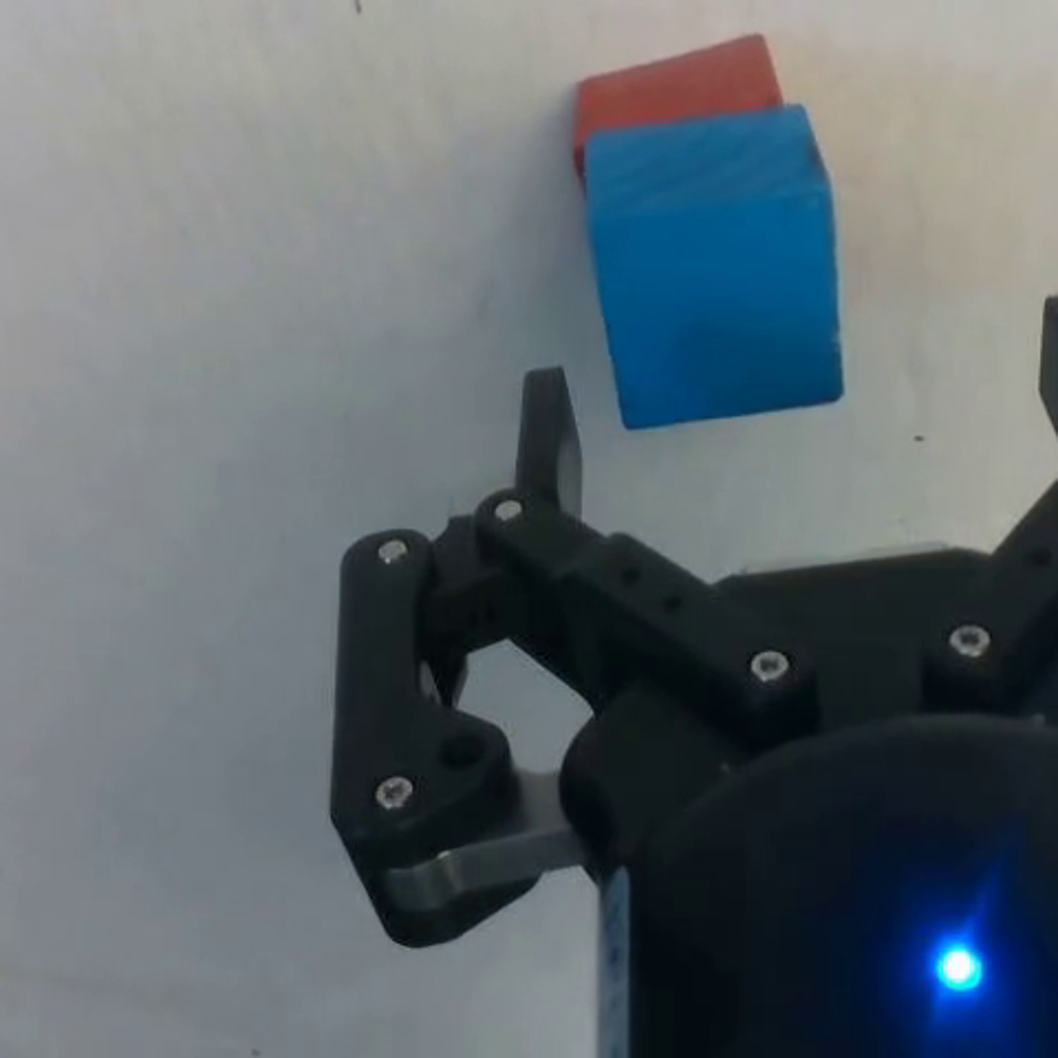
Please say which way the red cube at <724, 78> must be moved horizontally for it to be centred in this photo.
left
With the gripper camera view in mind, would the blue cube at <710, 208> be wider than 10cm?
no
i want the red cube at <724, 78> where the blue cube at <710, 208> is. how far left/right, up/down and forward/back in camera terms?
left 0.6cm, then down 4.4cm, then back 5.3cm
